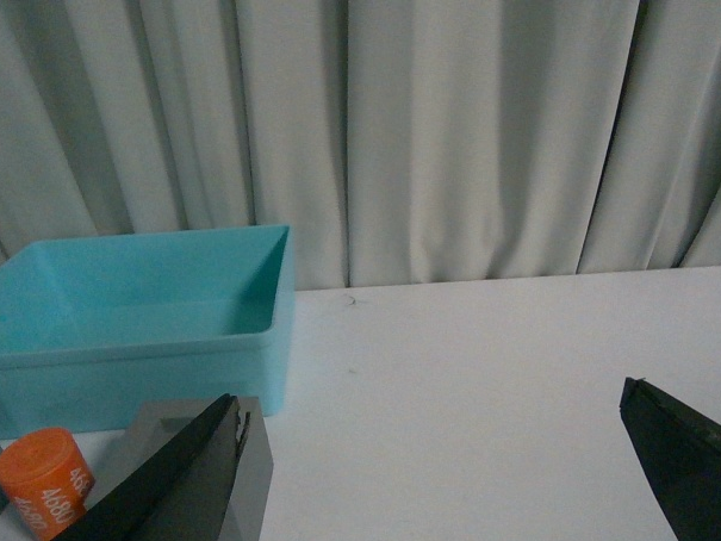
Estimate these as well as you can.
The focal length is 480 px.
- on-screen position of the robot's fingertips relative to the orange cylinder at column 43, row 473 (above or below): above
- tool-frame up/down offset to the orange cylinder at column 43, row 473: down: 7.5 in
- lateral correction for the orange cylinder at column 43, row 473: left
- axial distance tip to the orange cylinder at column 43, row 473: 5.3 in
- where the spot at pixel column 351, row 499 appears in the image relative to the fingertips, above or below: below
